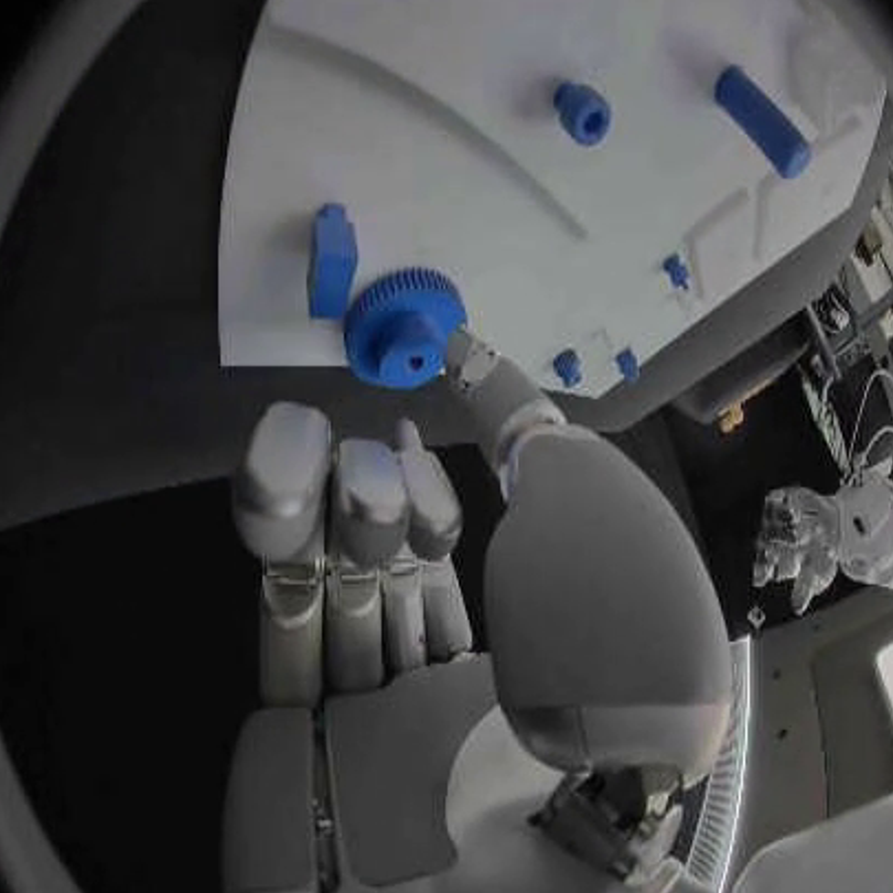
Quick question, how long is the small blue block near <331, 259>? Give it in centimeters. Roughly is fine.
3 centimeters.
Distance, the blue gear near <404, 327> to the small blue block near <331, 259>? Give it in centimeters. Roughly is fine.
5 centimeters.
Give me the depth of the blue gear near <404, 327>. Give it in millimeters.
116 millimeters.
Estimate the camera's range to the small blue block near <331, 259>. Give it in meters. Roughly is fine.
0.07 meters.
